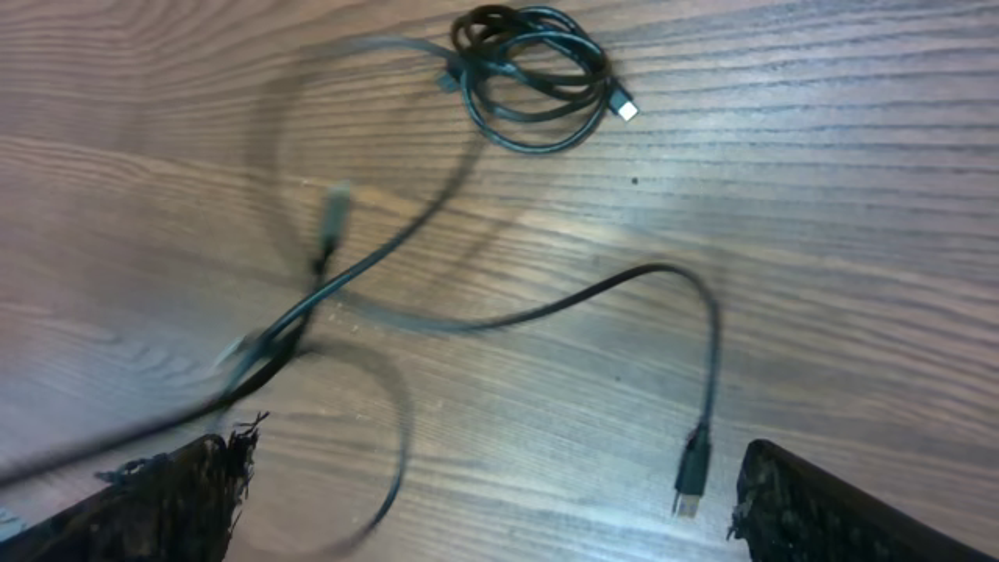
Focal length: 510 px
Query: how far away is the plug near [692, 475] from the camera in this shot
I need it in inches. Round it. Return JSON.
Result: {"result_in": 11}
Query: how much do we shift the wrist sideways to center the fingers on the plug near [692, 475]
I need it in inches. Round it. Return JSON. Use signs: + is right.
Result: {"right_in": 4}
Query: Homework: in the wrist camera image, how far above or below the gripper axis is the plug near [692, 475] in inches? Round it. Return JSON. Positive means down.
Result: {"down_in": 6}
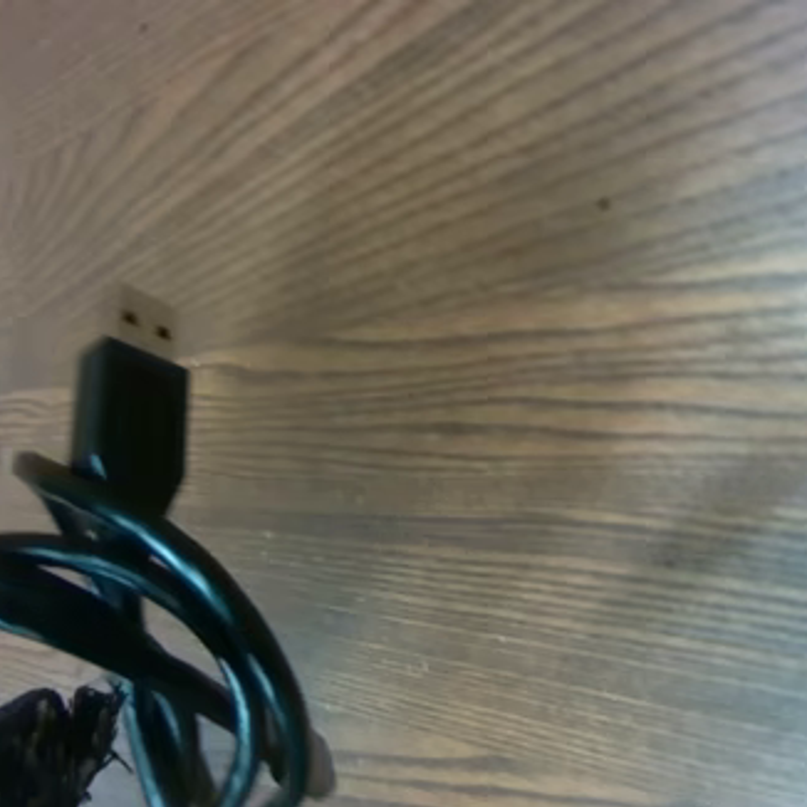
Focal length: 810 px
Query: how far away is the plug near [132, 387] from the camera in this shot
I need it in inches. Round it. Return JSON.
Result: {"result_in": 5}
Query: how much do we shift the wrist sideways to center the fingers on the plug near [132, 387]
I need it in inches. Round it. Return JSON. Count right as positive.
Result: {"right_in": -2}
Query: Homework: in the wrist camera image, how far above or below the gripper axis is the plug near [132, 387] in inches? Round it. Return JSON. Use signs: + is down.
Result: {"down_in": -1}
